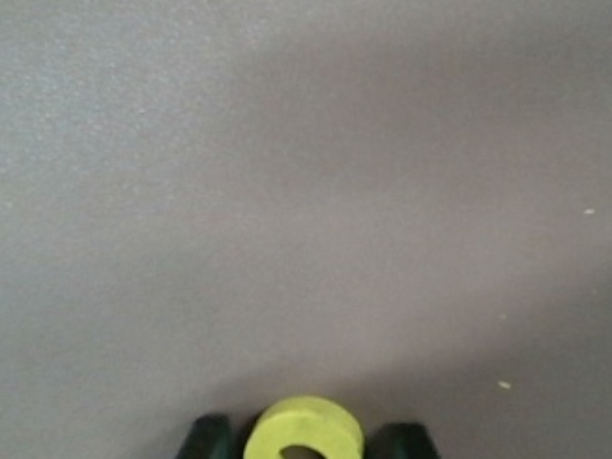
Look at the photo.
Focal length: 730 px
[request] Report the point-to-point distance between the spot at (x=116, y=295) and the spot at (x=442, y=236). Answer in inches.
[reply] 3 in
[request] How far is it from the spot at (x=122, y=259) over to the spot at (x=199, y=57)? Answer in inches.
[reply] 2 in
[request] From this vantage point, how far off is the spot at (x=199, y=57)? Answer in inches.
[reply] 6 in
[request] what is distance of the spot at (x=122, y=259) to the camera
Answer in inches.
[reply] 6 in
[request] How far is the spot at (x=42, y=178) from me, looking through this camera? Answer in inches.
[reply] 6 in
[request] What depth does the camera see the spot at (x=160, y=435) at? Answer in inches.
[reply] 6 in
